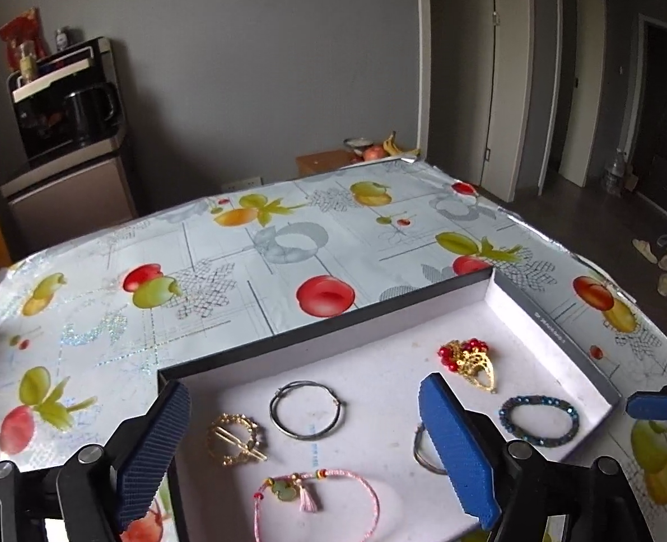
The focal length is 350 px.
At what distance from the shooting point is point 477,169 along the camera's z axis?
2.34m

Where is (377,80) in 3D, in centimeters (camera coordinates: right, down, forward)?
(20.6, -84.2, 135.8)

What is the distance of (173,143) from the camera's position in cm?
113.8

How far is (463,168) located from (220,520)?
2545mm

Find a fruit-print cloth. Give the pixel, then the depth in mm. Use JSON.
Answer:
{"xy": [204, 280], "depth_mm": 354}

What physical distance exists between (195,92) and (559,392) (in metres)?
1.33

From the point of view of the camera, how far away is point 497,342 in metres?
0.27

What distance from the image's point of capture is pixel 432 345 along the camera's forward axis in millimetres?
274

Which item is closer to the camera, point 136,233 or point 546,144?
point 136,233

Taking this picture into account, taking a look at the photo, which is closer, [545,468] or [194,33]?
[545,468]

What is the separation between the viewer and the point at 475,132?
2174mm

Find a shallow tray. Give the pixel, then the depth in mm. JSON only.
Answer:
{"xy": [327, 331], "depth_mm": 252}

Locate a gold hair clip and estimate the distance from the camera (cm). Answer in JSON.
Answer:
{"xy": [235, 438], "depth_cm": 20.8}

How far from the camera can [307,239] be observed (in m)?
0.41

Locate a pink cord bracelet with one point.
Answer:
(313, 516)

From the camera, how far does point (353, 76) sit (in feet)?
4.28

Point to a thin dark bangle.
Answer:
[306, 415]

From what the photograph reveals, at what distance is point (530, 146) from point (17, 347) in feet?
8.70

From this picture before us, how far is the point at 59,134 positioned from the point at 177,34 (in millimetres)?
546

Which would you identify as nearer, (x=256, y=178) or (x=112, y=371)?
(x=112, y=371)

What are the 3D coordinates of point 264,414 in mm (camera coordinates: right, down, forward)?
(-48, 101, 226)

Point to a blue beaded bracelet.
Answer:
(539, 420)

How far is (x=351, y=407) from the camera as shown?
0.756ft
